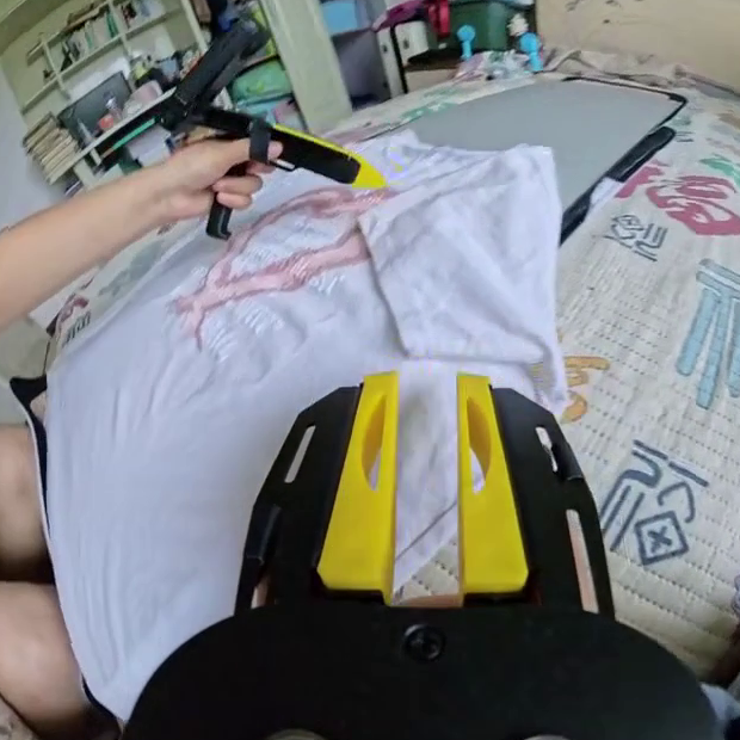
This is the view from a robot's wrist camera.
The camera's distance to pixel (x=205, y=334) comes out to 39.8 centimetres.
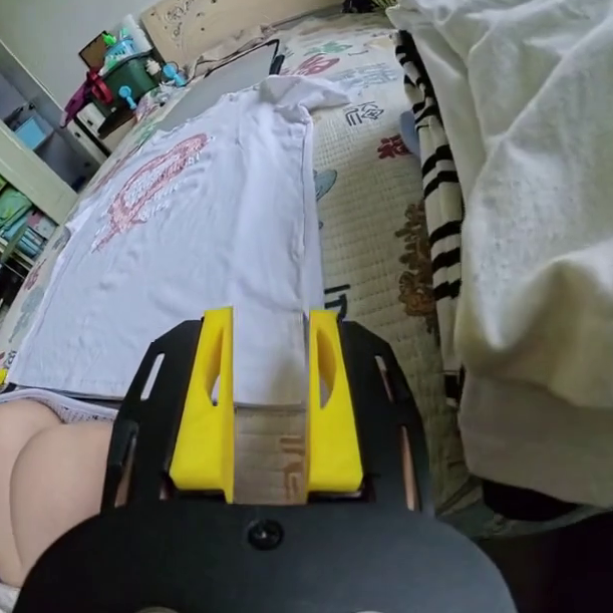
The camera's distance to pixel (x=304, y=283) comes out to 31.8 centimetres.
